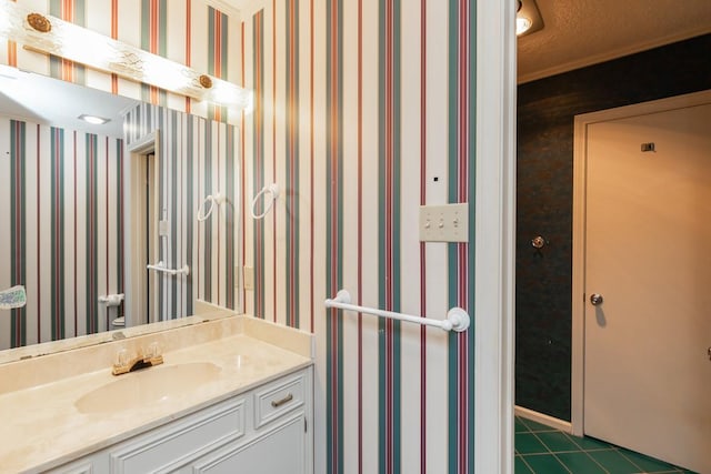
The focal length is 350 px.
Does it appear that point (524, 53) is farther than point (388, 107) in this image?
Yes

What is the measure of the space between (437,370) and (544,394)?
6.02ft

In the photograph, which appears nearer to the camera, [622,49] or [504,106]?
[504,106]

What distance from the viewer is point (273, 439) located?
1250 millimetres

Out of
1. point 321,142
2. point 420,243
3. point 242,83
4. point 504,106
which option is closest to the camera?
point 504,106

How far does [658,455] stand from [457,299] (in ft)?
6.87

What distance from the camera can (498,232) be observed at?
3.12 ft

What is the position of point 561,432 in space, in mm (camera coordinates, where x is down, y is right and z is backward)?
(1291, 1361, -2332)

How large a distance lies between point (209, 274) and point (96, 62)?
0.91 meters

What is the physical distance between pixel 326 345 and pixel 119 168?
1057 millimetres

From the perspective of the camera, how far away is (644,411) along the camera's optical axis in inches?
81.7

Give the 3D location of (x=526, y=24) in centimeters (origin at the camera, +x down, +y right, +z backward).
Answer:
(-109, 88, -181)

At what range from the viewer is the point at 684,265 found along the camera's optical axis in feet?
6.32

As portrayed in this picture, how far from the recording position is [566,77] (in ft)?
7.45

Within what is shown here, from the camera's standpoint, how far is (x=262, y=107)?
5.30ft

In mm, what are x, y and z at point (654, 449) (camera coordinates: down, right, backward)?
(1240, 1749, -2062)

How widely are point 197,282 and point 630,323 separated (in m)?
2.42

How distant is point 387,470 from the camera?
3.94 feet

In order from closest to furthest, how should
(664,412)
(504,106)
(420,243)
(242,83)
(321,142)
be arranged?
(504,106)
(420,243)
(321,142)
(242,83)
(664,412)

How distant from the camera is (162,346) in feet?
4.71

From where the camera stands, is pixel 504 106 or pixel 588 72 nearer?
pixel 504 106

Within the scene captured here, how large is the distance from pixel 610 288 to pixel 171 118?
100 inches

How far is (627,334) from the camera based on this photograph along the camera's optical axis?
2.11 meters
